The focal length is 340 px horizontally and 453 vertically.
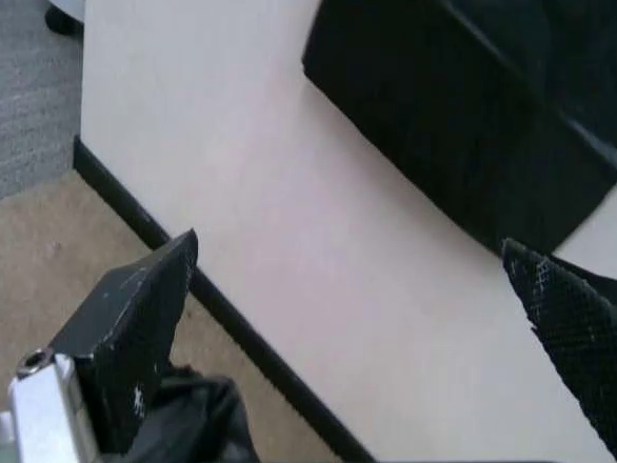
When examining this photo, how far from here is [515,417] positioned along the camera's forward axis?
0.425 metres

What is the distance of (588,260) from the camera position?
0.337 metres

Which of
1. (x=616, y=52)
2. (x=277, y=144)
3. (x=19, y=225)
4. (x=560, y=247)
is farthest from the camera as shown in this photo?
(x=19, y=225)

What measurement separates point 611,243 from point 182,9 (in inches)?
21.32

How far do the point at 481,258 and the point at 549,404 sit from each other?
161mm

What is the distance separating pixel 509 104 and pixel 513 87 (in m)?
0.011

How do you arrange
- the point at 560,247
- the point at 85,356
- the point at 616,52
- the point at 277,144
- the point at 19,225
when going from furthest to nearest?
the point at 19,225 > the point at 277,144 > the point at 560,247 > the point at 616,52 > the point at 85,356

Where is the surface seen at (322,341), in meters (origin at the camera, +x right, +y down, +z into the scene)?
(0.023, 0.130, 0.536)

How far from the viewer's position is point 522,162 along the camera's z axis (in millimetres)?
311

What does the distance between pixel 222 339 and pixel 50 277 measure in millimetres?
287

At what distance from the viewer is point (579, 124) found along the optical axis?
0.285 meters

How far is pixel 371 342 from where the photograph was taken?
1.619 ft

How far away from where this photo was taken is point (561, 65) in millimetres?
277

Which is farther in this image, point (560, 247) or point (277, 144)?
point (277, 144)

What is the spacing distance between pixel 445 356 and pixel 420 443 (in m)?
0.134

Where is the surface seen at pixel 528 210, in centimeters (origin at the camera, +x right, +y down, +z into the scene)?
(21.2, -1.5, 32.3)

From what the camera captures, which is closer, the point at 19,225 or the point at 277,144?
the point at 277,144

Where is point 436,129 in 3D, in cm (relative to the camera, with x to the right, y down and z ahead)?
(12.7, -7.5, 33.4)

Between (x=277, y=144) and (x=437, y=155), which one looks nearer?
(x=437, y=155)

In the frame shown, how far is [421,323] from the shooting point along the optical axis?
44.6 centimetres

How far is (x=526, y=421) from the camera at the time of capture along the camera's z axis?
41.8 cm

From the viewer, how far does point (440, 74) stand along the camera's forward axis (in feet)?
1.042

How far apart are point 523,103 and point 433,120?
0.077m
